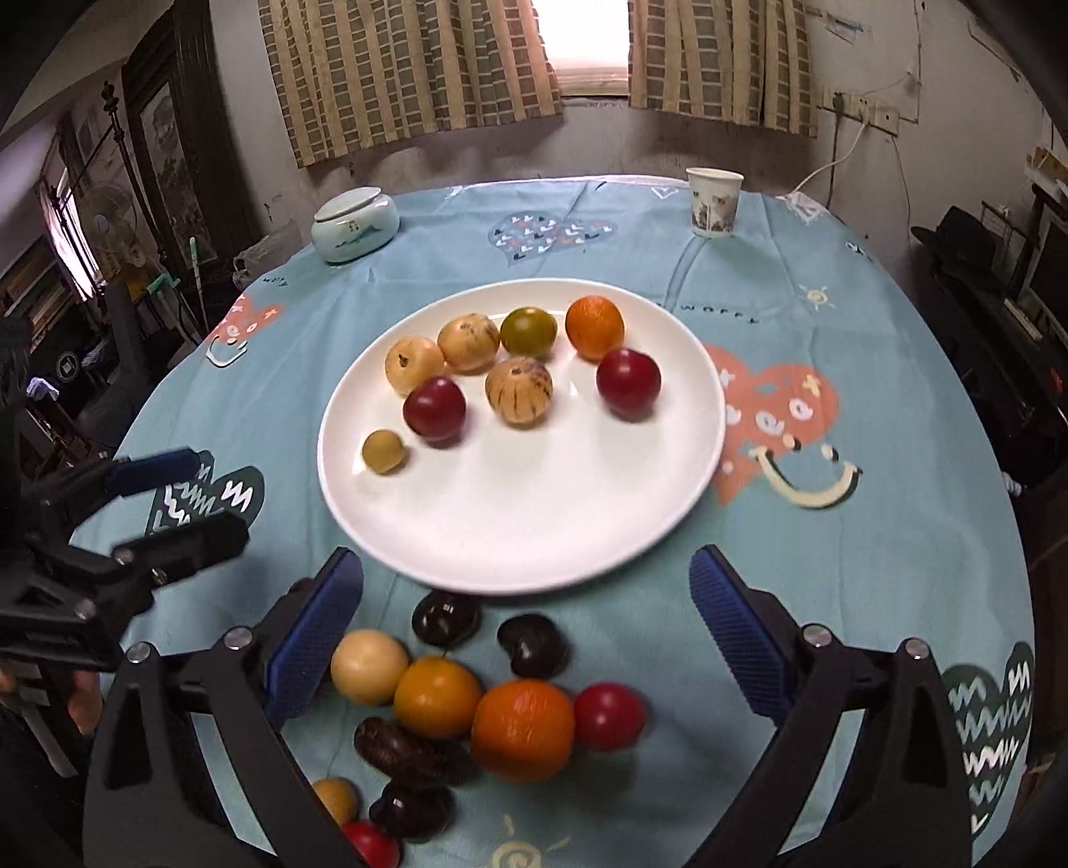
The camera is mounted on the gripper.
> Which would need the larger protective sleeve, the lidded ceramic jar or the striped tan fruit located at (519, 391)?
the lidded ceramic jar
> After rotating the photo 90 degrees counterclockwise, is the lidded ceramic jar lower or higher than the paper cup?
lower
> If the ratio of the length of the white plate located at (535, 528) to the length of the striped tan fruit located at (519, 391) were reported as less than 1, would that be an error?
yes
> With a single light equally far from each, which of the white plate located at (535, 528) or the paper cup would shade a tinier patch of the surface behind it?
the paper cup
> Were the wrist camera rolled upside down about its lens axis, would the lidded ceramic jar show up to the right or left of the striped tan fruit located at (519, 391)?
right
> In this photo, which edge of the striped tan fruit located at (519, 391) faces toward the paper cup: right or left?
right
